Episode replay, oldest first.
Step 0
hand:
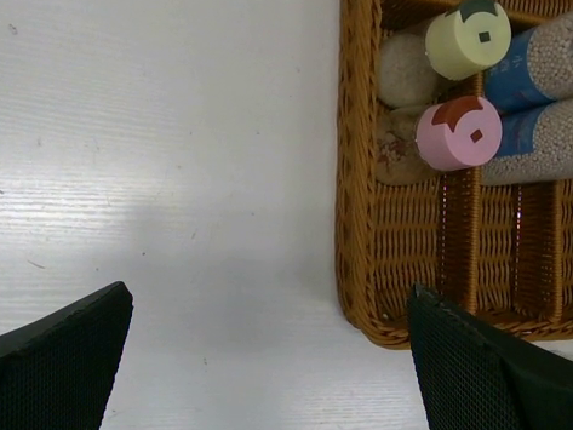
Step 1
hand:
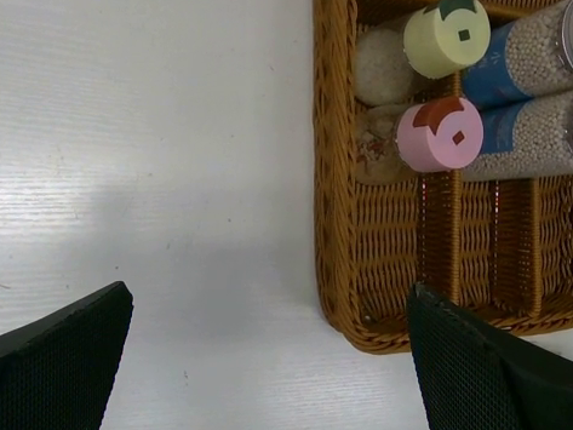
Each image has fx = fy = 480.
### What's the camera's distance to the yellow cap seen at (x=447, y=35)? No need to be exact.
0.31 meters

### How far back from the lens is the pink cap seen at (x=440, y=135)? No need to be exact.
0.30 meters

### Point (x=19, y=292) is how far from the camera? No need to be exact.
0.32 meters

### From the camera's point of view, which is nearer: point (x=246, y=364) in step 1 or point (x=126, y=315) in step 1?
point (x=126, y=315) in step 1

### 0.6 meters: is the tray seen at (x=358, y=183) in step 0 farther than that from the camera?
no

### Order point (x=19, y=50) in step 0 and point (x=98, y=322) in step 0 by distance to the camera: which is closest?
point (x=98, y=322) in step 0

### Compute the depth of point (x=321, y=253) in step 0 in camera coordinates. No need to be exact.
0.41 meters

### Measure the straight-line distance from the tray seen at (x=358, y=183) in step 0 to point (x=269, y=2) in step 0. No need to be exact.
0.17 meters

